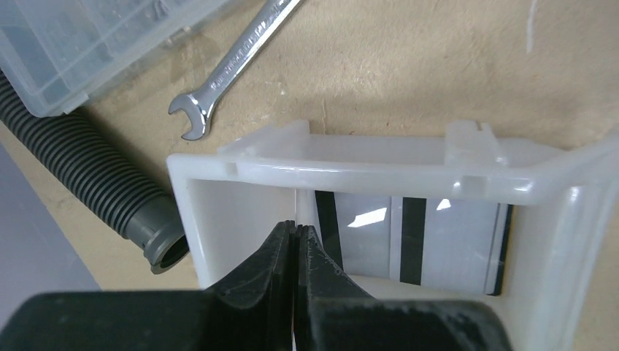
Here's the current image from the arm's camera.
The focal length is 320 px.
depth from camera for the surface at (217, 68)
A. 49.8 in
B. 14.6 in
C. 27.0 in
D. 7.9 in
D
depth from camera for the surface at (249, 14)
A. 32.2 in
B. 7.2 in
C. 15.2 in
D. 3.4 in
B
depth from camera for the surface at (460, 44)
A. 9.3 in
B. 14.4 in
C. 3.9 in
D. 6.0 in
D
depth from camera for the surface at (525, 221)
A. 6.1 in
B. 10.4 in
A
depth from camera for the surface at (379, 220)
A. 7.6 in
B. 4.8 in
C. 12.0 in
A
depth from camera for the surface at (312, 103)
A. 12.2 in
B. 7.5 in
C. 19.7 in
B
